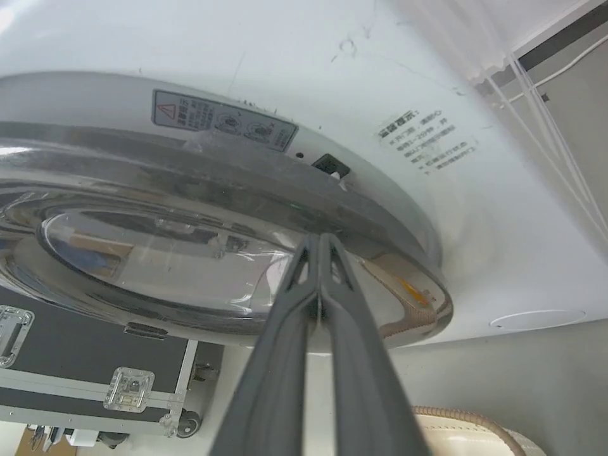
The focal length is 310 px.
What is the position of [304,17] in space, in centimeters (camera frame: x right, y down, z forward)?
(0.0, -7.3, 10.5)

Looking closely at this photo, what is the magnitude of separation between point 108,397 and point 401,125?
116.3 centimetres

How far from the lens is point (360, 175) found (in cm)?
17.0

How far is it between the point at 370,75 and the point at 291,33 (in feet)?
0.110

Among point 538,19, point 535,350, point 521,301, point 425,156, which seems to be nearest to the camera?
point 425,156

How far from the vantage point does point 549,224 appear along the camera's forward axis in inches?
7.65

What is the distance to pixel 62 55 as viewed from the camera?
122 millimetres

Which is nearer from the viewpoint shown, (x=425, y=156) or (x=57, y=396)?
(x=425, y=156)

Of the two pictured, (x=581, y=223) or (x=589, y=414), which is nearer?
(x=581, y=223)

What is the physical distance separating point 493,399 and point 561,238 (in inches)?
15.95

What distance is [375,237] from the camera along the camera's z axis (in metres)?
0.152

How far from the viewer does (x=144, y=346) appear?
1067mm

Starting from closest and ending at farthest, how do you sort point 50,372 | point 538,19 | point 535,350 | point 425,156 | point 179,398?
point 425,156, point 535,350, point 538,19, point 50,372, point 179,398

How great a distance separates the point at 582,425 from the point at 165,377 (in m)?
1.112

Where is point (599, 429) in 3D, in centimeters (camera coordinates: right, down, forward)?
(38.1, 26.1, 37.1)

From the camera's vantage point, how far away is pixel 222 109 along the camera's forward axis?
0.148 m

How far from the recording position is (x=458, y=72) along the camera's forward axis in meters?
0.116

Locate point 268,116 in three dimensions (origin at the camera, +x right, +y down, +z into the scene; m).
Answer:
(-0.017, -0.055, 0.152)

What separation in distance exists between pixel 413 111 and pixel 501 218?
10.9cm

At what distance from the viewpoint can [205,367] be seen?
123.9 centimetres

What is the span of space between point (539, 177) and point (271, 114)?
143 mm

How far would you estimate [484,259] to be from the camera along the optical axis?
246 mm

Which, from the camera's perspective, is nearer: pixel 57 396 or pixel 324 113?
pixel 324 113
